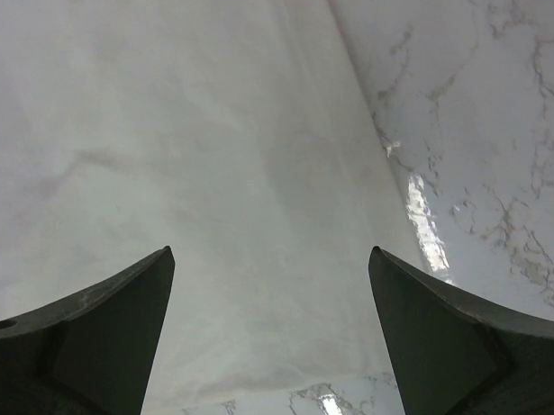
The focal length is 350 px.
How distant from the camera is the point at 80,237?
0.868ft

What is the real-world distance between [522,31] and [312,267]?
17.2cm

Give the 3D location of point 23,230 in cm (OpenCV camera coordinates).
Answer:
(-20.1, 1.8, 27.5)

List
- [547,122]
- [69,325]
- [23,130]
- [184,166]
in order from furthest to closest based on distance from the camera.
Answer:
1. [23,130]
2. [184,166]
3. [547,122]
4. [69,325]

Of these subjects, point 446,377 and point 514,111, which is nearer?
point 446,377

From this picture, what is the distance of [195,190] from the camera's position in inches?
9.29

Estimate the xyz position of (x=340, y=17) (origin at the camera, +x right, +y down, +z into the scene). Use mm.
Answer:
(35, -106, 195)

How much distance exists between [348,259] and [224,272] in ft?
0.277

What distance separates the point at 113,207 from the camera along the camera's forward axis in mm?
253

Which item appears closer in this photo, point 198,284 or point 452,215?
point 452,215

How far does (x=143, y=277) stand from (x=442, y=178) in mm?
168

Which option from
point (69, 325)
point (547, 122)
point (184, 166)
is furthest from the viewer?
point (184, 166)

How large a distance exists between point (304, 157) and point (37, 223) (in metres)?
0.216

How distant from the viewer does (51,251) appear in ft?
0.897

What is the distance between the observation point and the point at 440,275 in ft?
0.698

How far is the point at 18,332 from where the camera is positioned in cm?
6.7

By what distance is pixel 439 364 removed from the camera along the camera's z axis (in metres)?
0.088

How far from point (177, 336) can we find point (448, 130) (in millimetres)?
231

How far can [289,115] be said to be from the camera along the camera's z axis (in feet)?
0.696

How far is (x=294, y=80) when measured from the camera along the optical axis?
0.207 metres

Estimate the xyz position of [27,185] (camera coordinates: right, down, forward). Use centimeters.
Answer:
(-19.1, -1.7, 26.5)

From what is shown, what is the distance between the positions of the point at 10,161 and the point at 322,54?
0.243m

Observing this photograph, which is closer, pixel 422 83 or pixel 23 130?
pixel 422 83
